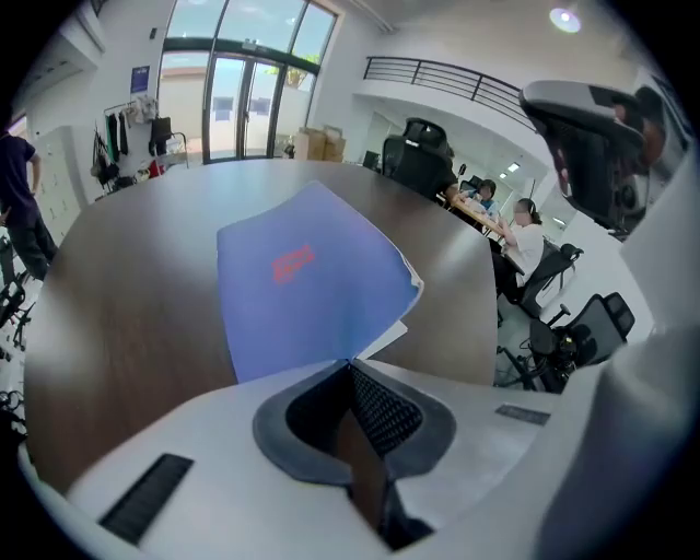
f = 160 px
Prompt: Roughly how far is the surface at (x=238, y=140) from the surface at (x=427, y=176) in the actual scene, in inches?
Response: 169.9

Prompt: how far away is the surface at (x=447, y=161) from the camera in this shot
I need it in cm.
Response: 81.8

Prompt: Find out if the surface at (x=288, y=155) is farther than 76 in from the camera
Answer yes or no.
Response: yes

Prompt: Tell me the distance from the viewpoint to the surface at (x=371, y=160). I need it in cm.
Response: 455.4

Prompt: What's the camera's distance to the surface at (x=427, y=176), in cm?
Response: 92.7

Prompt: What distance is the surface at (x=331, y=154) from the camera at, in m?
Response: 3.635

